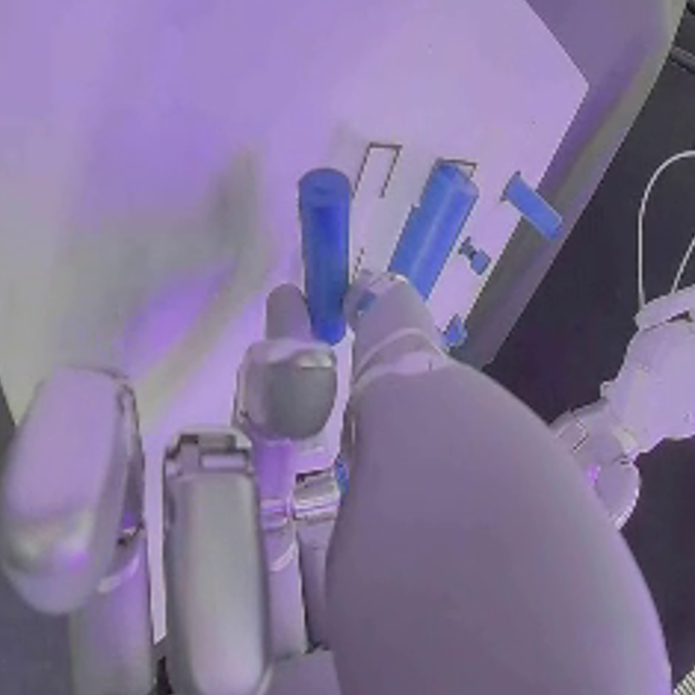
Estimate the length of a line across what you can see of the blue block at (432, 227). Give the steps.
True size ≈ 2.4 cm
Edge pixels: (409, 216), (457, 240)
Size in pixels = √((457 - 409)² + (240 - 216)²) = 54 px
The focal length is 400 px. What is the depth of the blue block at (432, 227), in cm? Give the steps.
Distance from the camera = focal length × true size / size in pixels = 400 × 2.4 / 54 = 17.8 cm
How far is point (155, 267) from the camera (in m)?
0.102
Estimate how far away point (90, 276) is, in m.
0.086
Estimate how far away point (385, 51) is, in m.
0.114
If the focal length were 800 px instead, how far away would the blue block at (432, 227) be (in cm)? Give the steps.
Distance from the camera = focal length × true size / size in pixels = 800 × 2.4 / 54 = 35.6 cm
